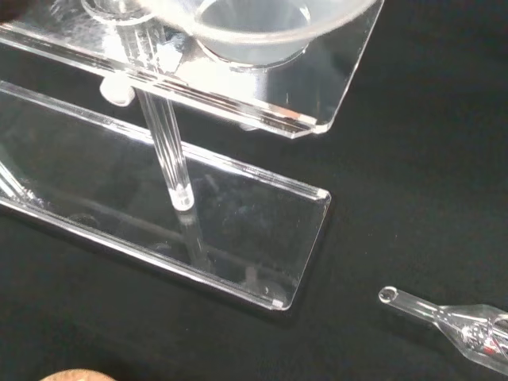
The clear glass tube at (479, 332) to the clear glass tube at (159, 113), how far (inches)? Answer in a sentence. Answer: The distance is about 9.1 inches.
